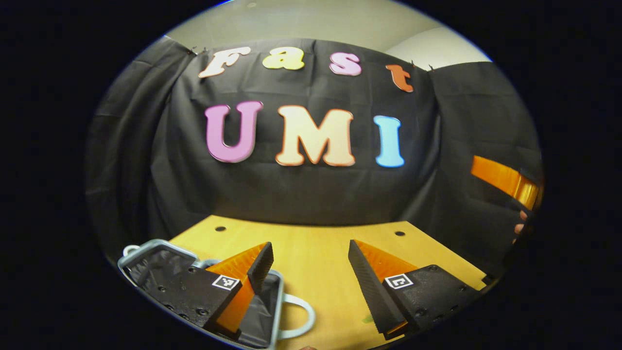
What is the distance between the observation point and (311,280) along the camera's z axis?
0.35m

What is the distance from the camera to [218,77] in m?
0.57

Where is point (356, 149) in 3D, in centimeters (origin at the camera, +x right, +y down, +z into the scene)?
(21.0, -14.2, 68.5)

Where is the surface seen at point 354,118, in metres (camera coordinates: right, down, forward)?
(0.208, -0.312, 0.667)

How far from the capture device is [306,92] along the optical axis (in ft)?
2.06

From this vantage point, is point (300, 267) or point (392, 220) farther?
point (392, 220)

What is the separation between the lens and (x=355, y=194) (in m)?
0.72

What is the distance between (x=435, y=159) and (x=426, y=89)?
1.876ft

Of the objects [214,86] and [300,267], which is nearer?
[300,267]

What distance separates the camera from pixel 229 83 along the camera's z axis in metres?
0.59

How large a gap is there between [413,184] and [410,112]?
47.5cm

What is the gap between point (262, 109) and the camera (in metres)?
0.61

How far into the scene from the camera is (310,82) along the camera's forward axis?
0.63 m

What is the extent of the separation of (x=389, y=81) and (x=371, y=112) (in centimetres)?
31.5

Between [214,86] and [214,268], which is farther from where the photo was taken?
[214,86]

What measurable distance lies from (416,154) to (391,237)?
515mm

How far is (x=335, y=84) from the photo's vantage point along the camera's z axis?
2.110ft

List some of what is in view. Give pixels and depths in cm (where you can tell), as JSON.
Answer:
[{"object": "suitcase", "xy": [144, 255]}, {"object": "wooden table", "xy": [311, 247], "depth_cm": 53.1}, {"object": "small greenish scrap", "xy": [368, 319]}]
